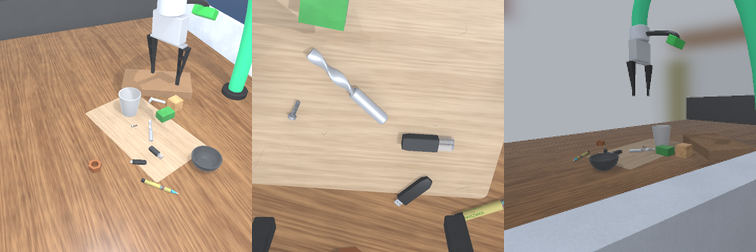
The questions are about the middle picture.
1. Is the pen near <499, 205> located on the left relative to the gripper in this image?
No.
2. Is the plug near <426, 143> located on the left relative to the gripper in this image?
No.
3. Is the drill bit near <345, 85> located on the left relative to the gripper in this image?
Yes.
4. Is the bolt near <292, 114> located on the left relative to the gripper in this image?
Yes.
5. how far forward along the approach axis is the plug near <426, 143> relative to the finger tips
Around 18.4 centimetres.
